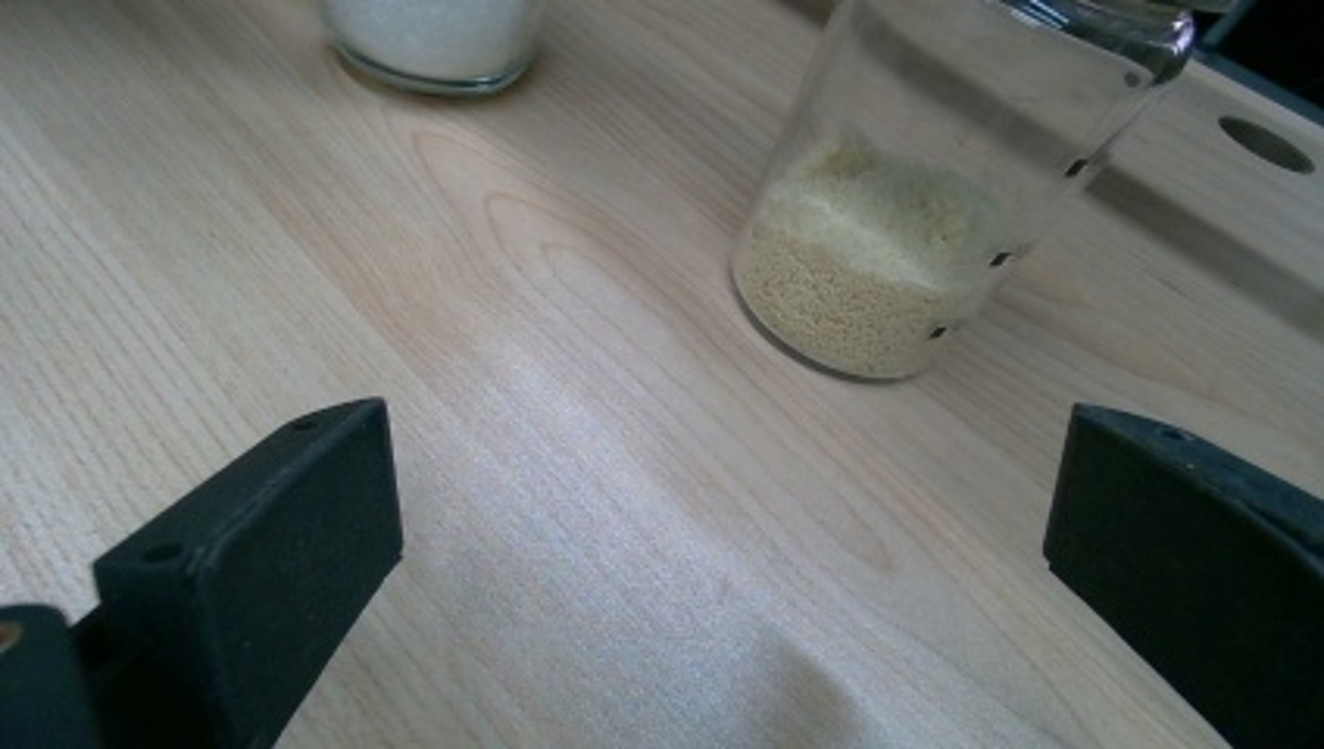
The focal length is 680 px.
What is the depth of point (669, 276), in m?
0.167
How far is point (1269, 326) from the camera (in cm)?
22.7
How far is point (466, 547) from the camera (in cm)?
11.2
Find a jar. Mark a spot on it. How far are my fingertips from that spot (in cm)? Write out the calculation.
Where the fingertips would meet: pixel (714, 414), depth ≈ 11.2 cm
Jar: pixel (429, 45), depth ≈ 17.8 cm
Forward = object depth − fingertip depth = 17.8 − 11.2 = 6.6 cm
Right of the fingertips ≈ -7.0 cm
Down from the fingertips ≈ -9.3 cm
Distance = √(forward² + right² + down²) = √(6.6² + (-7.0)² + (-9.3)²) = 13.4 cm
